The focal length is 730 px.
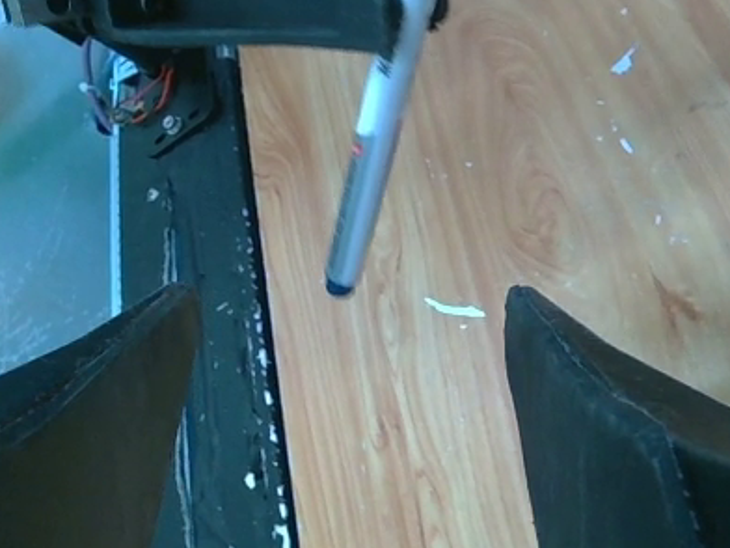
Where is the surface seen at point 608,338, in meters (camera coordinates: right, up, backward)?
(0.098, -0.026, -0.294)

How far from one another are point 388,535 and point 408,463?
1.26 inches

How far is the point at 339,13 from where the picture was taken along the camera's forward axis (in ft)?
0.49

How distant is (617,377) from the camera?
0.315 ft

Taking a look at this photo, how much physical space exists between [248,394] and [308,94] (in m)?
0.19

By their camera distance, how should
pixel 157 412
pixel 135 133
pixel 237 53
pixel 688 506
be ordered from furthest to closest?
pixel 135 133 → pixel 237 53 → pixel 157 412 → pixel 688 506

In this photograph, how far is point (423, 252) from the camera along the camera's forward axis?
14.20 inches

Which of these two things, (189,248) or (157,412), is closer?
(157,412)

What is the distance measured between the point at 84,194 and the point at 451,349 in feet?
1.19

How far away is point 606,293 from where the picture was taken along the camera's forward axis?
0.30 m

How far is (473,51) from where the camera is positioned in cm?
37.8

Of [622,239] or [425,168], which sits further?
[425,168]

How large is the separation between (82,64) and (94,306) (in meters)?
0.24

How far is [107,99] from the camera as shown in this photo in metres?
0.59

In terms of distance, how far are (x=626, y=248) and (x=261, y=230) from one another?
221mm

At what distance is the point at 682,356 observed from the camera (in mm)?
274

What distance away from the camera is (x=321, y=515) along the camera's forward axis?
35.5 centimetres

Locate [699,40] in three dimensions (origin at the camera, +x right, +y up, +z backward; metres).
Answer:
(0.146, 0.102, -0.303)

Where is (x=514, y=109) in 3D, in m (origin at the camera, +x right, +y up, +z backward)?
(0.074, 0.082, -0.351)

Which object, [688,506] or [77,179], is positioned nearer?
[688,506]

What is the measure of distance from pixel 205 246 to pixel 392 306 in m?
0.16

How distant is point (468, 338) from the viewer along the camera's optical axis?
0.33 metres

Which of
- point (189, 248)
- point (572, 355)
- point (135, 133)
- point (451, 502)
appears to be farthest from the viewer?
point (135, 133)
